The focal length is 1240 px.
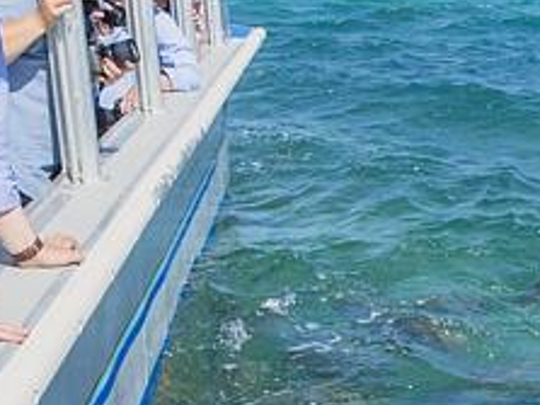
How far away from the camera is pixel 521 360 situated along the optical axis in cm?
772

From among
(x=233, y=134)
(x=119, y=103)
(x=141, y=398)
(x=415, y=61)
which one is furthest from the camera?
(x=415, y=61)

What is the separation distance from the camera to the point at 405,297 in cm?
898

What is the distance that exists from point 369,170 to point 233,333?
205 inches

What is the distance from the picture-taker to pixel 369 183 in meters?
12.4

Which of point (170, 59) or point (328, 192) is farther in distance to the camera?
point (328, 192)

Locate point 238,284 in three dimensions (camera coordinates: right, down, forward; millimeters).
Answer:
(-230, 602, 9048)

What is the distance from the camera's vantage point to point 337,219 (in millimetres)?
11002

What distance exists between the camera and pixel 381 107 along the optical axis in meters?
17.0

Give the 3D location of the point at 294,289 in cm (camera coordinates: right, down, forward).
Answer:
(18, 64, 902)

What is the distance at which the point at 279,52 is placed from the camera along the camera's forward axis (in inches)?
900

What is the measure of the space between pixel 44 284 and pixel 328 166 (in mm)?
9048

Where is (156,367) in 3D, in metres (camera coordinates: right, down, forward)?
(-0.60, 0.87, 6.56)

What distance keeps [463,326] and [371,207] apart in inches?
128

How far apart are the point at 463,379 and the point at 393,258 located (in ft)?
8.64

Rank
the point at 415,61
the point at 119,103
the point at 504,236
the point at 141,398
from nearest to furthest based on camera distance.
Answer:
the point at 141,398 < the point at 119,103 < the point at 504,236 < the point at 415,61

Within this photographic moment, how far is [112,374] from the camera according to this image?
5152 mm

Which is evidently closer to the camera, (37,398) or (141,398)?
(37,398)

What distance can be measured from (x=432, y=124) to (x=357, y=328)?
26.1 feet

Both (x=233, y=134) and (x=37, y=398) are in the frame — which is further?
(x=233, y=134)

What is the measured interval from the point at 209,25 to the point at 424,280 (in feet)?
8.88

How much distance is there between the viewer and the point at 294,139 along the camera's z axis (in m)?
14.5

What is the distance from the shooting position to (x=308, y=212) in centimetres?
1118
